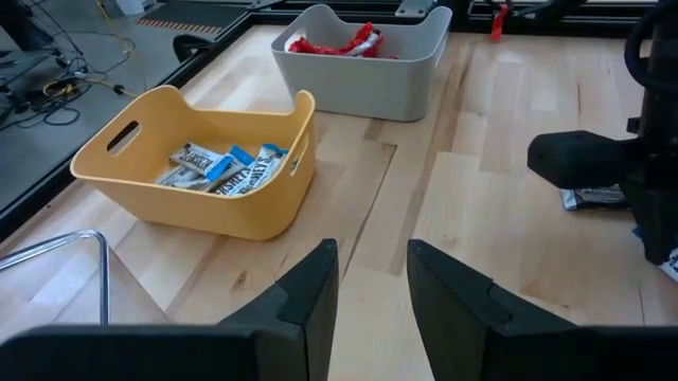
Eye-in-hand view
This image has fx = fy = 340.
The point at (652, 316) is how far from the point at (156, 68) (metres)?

2.911 metres

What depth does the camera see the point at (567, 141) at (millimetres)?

229 millimetres

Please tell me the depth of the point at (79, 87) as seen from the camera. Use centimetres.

240.0 centimetres

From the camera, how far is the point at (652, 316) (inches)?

9.2 inches

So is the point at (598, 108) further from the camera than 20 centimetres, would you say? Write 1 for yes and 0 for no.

1

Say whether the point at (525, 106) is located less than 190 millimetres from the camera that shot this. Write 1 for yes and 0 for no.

0

